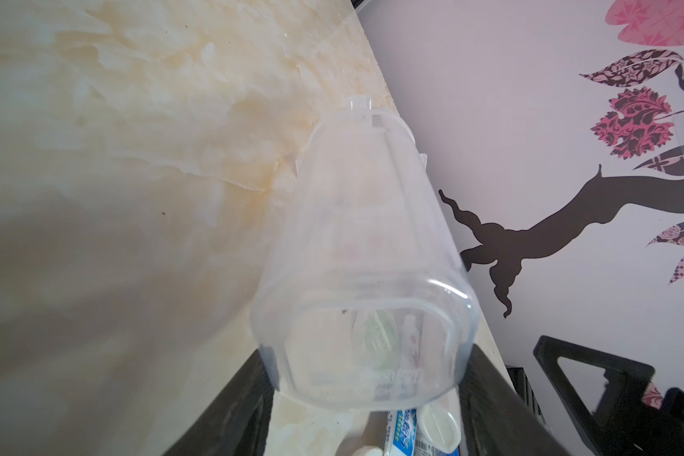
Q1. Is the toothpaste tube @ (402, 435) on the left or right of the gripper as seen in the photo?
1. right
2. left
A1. 1.

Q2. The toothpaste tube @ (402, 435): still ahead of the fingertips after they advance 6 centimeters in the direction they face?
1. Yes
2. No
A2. 2.

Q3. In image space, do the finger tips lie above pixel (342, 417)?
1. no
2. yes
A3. 2.

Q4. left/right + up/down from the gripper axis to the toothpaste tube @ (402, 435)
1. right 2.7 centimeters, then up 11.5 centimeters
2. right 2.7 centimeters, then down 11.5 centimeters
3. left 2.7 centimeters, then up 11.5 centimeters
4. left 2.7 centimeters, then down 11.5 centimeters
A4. 2.

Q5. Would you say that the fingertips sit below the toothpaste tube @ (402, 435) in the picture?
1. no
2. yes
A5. 1.

